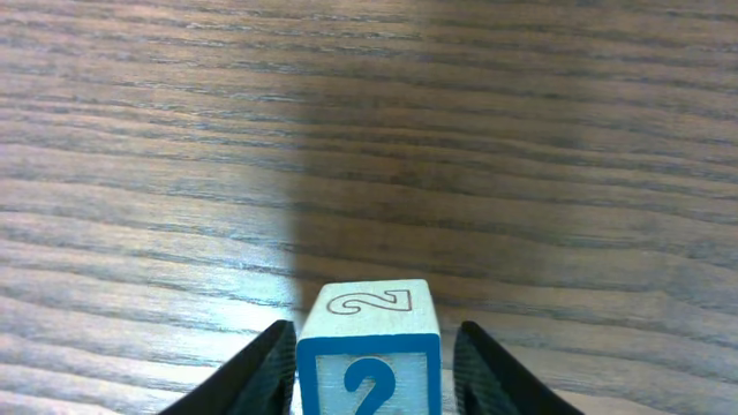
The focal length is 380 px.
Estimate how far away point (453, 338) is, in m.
0.11
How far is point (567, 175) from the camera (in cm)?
9.8
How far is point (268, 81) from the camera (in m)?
0.10
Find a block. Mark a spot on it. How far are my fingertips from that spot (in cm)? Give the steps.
Where the fingertips would meet: pixel (367, 340), depth ≈ 9.5 cm
Block: pixel (370, 336), depth ≈ 7.4 cm
Ahead = object depth − fingertip depth = 7.4 − 9.5 = -2.1 cm
Right of the fingertips ≈ 0.1 cm
Down from the fingertips ≈ -0.8 cm
Distance = √(ahead² + right² + down²) = √((-2.1)² + 0.1² + (-0.8)²) = 2.2 cm
